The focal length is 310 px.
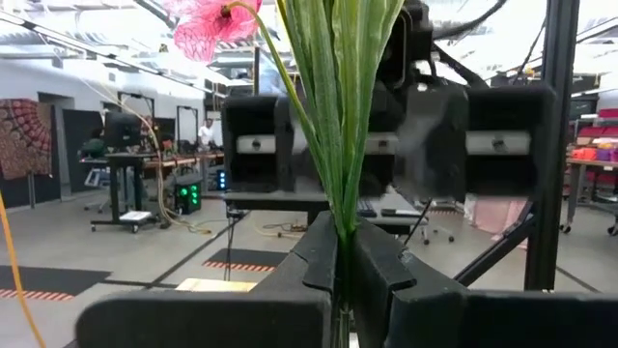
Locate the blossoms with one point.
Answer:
[208,24]

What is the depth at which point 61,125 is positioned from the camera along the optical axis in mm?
5210

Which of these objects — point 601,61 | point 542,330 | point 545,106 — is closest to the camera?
point 542,330

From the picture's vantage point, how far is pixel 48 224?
14.356 feet

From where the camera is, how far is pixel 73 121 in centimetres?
527.9

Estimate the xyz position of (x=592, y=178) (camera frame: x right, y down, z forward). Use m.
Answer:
(4.386, 0.019, 4.826)

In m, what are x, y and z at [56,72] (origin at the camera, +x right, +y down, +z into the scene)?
(-4.143, -1.706, 5.021)

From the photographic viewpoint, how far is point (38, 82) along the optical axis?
4881 mm

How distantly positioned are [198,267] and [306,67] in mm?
3306

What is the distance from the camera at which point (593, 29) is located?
437.4 cm

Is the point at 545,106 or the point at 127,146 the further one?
the point at 127,146

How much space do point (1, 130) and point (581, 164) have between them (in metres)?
8.380

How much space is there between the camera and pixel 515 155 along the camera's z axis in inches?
6.18

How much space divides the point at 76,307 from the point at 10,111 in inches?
152.44

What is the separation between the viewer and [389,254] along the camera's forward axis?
7.3 cm

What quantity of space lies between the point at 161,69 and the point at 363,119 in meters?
6.107

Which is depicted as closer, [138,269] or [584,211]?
[138,269]

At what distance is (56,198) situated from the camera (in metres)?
5.361
